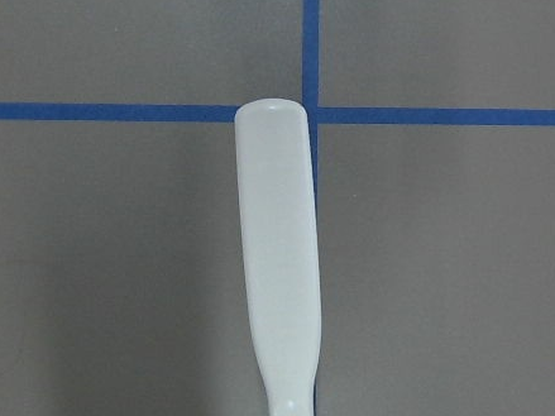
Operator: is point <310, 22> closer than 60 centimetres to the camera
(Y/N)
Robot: Y
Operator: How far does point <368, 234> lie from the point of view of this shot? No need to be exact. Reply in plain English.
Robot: The range from the camera to point <368, 234> is 35 centimetres.
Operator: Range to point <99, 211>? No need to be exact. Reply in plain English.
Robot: The image puts point <99, 211> at a depth of 36 centimetres.
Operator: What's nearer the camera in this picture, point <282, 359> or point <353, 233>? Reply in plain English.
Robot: Point <282, 359> and point <353, 233> differ in depth, and the closer of them is point <282, 359>.
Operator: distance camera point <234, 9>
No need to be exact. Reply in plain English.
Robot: Point <234, 9> is at a depth of 36 centimetres.
